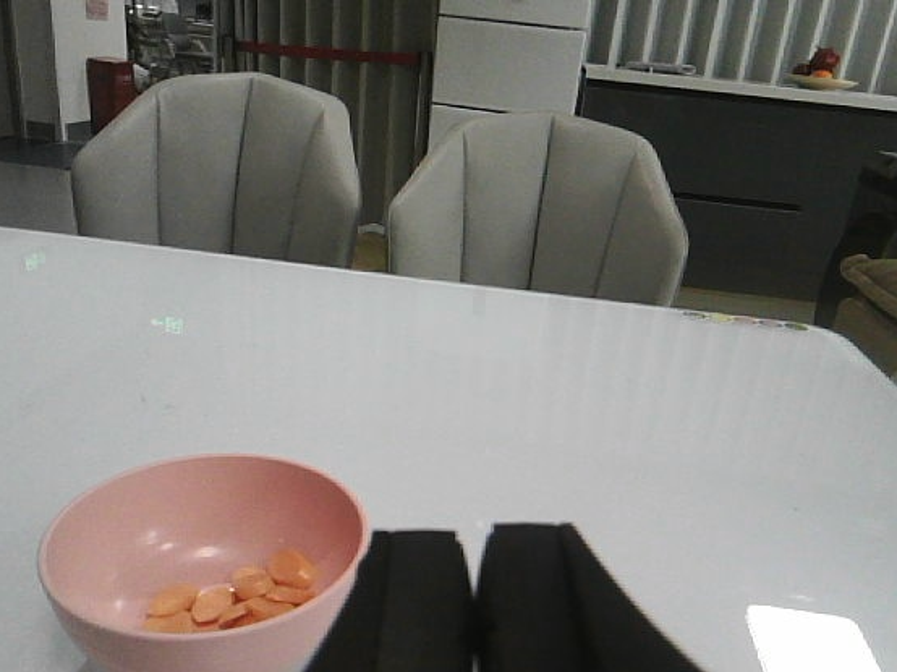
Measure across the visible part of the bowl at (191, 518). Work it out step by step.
True size ≈ 13.2 cm
Opposite edges: (57, 615), (368, 527)
Apparent size = sqrt((368 - 57)^2 + (615 - 527)^2) = 323 px
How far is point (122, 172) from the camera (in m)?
1.320
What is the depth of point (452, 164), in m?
1.294
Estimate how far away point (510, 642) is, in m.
0.090
